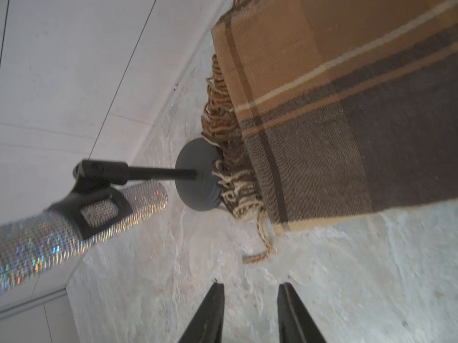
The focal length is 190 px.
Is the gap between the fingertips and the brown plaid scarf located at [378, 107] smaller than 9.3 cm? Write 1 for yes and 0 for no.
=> 0
